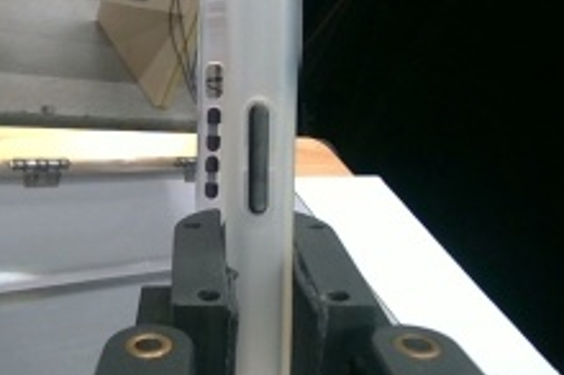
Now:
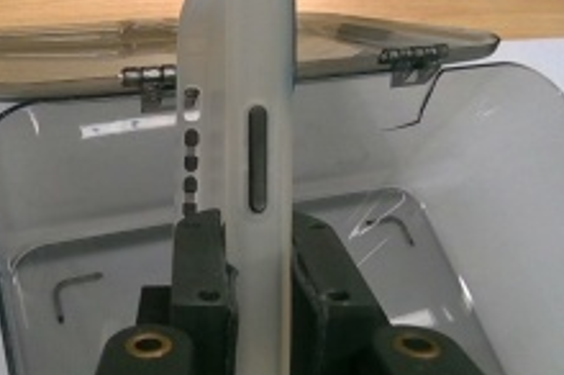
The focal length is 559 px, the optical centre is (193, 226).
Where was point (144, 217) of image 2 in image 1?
[25, 283]
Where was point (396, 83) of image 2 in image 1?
[189, 179]
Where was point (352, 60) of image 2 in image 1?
[159, 163]
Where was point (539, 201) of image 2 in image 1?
hidden
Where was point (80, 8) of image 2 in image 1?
out of view
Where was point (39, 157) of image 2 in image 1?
out of view
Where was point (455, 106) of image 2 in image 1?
hidden
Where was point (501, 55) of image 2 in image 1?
hidden
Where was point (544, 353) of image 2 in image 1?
hidden
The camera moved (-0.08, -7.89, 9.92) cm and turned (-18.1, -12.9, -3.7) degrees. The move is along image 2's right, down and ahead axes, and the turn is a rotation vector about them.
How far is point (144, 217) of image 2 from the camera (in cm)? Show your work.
In image 1: (25, 283)
Lens distortion: small
With the camera's turn undone = (25, 283) rotated by (18.1, 12.9, 3.7) degrees = (157, 98)
Parallax in y = 98 − 217 = -119 px
Pixels from centre = 98 − 226 = -128 px
Depth = (focal length × move down − pixels from centre × move ahead) ÷ parallax = (559 × (-7.89) − (-128) × 9.92) ÷ (-119) = (-4410.51 − (-1269.76)) ÷ (-119) = -3140.75 ÷ (-119) = 26.4 cm
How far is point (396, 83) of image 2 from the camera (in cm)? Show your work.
In image 1: (189, 179)
Lens distortion: small
With the camera's turn undone = (189, 179) rotated by (18.1, 12.9, 3.7) degrees = (333, -11)
Parallax in y = -11 − 83 = -94 px
Pixels from centre = -11 − 226 = -237 px
Depth = (focal length × move down − pixels from centre × move ahead) ÷ parallax = (559 × (-7.89) − (-237) × 9.92) ÷ (-94) = (-4410.51 − (-2351.04)) ÷ (-94) = -2059.47 ÷ (-94) = 21.9 cm
